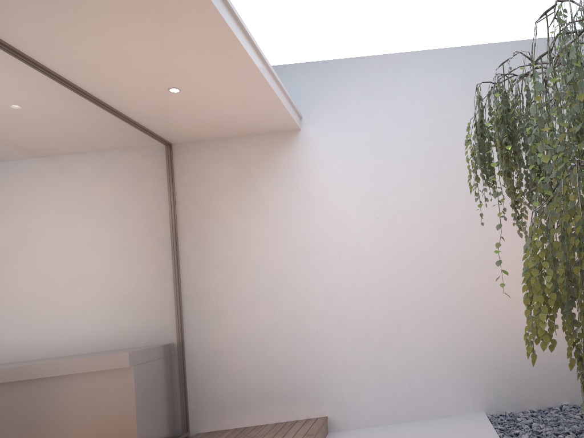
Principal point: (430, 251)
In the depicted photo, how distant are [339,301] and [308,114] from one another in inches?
65.3

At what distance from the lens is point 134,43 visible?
102 inches

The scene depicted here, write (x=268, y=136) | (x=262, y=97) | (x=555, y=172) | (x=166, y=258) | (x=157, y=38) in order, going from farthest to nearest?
1. (x=268, y=136)
2. (x=166, y=258)
3. (x=262, y=97)
4. (x=157, y=38)
5. (x=555, y=172)

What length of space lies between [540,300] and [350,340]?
9.86 feet

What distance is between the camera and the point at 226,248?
4.08m

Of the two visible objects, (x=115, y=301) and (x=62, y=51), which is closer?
(x=62, y=51)

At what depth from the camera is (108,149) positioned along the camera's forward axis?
10.6ft

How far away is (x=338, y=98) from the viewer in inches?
166

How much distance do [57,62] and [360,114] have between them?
213 centimetres

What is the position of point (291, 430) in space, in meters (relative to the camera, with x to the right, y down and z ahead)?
(-1.01, 1.37, 3.67)

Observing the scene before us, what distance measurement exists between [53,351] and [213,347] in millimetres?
1477

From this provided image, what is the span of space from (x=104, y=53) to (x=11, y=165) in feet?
2.52

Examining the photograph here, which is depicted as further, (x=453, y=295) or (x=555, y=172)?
(x=453, y=295)

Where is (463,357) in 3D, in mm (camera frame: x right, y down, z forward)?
(330, 901, 4060)

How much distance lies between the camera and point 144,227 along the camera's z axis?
358cm

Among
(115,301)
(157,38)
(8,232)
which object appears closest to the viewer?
(8,232)

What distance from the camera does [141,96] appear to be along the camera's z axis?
10.5ft

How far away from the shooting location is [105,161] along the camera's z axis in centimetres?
320

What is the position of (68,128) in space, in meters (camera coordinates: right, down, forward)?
(-2.16, -0.74, 2.87)

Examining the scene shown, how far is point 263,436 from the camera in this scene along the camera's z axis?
361 cm

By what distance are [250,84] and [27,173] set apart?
53.2 inches

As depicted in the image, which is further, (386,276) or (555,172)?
(386,276)

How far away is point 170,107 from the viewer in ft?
11.3
